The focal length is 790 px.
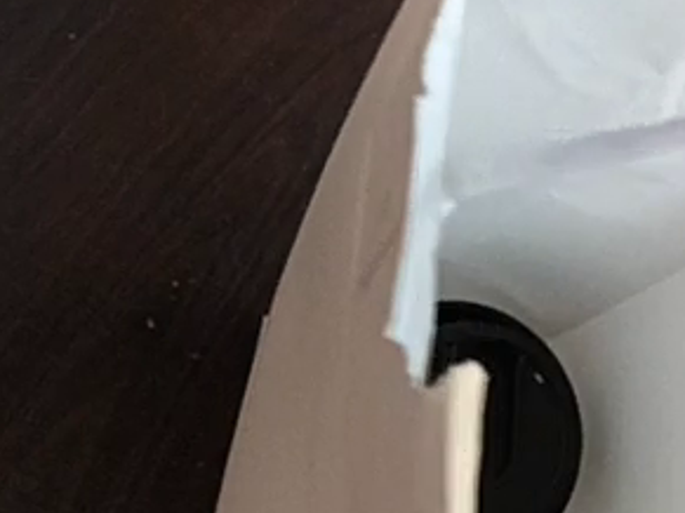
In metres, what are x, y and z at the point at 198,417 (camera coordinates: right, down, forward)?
(-0.065, 0.070, 0.345)

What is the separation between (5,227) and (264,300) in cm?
13.0

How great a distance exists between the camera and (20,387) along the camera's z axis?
0.33 meters

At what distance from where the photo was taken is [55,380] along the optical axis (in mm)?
337

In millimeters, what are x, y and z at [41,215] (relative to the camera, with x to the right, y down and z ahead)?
(-144, -22, 362)

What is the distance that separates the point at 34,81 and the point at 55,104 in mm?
19

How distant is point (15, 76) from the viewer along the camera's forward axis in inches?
15.10

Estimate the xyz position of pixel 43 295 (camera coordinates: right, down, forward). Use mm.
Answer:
(-138, 15, 349)

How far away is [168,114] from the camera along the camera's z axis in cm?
39.3

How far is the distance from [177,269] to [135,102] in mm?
93

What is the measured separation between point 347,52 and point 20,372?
0.24m

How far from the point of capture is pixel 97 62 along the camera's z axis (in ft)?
1.30

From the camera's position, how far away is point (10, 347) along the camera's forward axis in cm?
33.8

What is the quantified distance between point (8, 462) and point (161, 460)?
0.228ft

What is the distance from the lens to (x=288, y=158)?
0.40 meters

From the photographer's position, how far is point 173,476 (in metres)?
0.33

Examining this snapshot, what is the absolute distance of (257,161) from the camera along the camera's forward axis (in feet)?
1.30
